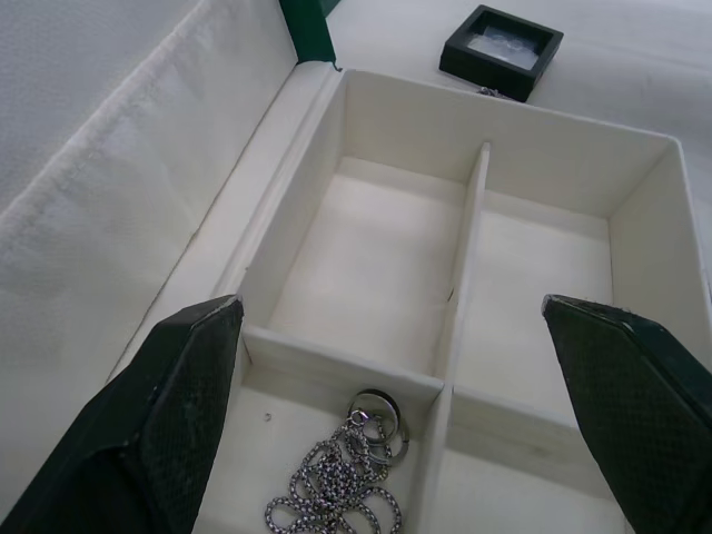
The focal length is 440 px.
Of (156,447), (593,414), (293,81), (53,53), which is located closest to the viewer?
(156,447)

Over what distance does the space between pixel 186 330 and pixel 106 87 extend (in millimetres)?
101

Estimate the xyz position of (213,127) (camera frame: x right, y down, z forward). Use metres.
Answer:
(-0.058, -0.058, 0.179)

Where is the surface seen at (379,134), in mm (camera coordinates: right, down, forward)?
(14, -73, 237)

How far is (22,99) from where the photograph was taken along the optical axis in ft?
0.367

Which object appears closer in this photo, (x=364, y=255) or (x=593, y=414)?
(x=593, y=414)

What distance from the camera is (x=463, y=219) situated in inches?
8.66

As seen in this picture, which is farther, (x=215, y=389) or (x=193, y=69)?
(x=193, y=69)

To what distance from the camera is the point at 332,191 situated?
0.782 feet

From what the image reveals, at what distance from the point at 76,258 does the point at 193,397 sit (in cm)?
8.5

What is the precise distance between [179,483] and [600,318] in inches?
3.02

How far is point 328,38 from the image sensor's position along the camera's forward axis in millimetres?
209

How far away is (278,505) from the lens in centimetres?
16.1

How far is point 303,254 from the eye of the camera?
217 millimetres

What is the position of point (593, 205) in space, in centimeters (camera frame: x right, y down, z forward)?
(13.0, -3.4, 23.5)

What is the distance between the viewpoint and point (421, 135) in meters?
0.230

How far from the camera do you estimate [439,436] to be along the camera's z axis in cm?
14.3

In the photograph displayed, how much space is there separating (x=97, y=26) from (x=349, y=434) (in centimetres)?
16.0

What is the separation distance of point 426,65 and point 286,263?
0.210 m

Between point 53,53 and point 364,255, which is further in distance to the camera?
point 364,255

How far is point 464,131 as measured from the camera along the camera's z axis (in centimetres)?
22.1

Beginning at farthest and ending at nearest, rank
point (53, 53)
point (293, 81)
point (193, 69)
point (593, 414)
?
point (293, 81) → point (193, 69) → point (53, 53) → point (593, 414)

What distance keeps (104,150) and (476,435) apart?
0.168 m
